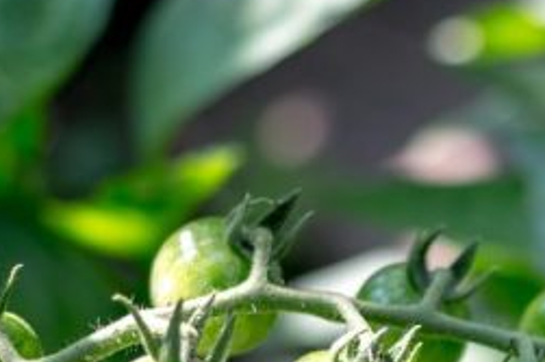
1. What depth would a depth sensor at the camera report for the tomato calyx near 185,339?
15.4 inches
